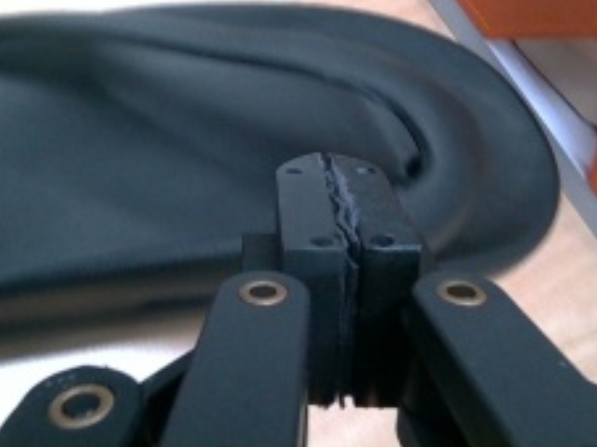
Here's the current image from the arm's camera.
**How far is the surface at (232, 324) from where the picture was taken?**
~6.9 centimeters

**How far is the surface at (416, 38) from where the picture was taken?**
~21.9 centimeters

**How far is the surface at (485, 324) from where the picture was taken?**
~7.0 centimeters

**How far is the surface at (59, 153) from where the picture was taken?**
~17.9 centimeters

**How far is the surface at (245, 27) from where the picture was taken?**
~20.3 centimeters

